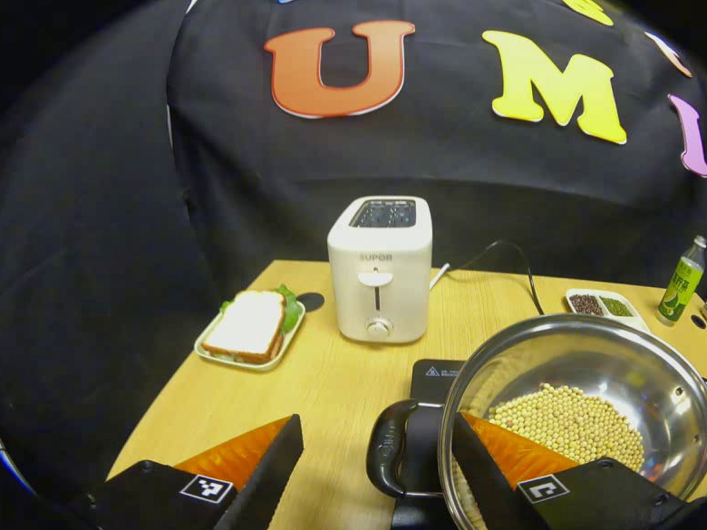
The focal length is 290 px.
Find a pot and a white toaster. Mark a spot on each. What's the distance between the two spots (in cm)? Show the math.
Pot: at (577, 351), depth: about 22.0 cm
White toaster: at (380, 233), depth: about 32.5 cm
Offset in the image plane: about 23.1 cm
Depth offset = 32.5 - 22.0 = 10.5 cm
Distance = sqrt(offset in the image plane^2 + depth offset^2) = sqrt(23.1^2 + 10.5^2) = 25.4 cm
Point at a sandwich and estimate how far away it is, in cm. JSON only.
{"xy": [259, 316], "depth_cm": 37.0}
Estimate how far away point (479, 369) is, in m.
0.18
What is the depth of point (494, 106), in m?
0.41
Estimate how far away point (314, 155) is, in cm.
49.6
